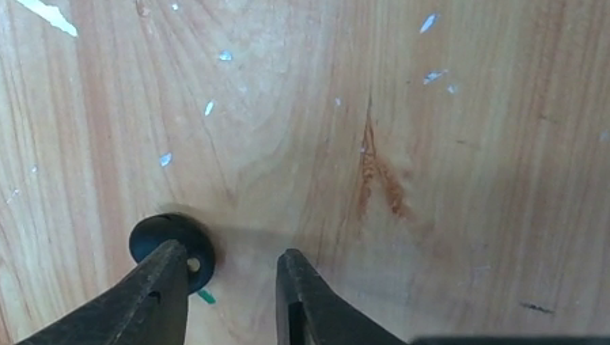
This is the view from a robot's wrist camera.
Could you figure out which of the point at [552, 125] and the point at [462, 310] is farther away? point at [462, 310]
Which has the larger distance to the camera, the point at [588, 117] or the point at [400, 234]? point at [400, 234]
Estimate the distance from the camera to the point at [113, 323]. I need it in inches. 3.6
Looking at this photo, what's the depth of the point at [427, 78]? I need it in inches. 4.8
